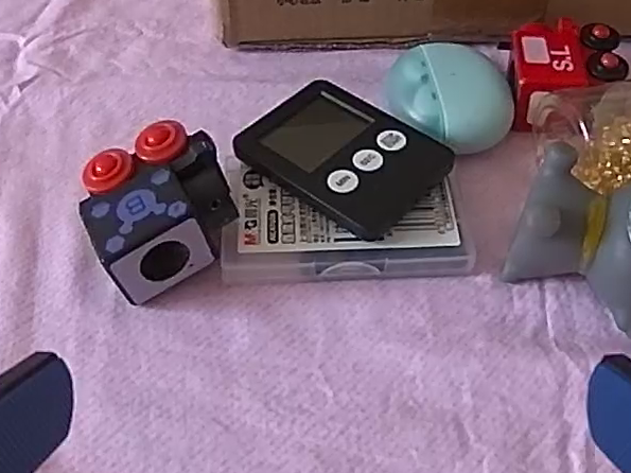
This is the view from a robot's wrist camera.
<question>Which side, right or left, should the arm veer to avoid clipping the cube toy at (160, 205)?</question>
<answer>right</answer>
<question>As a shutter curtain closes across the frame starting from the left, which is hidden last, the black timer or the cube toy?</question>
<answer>the black timer</answer>
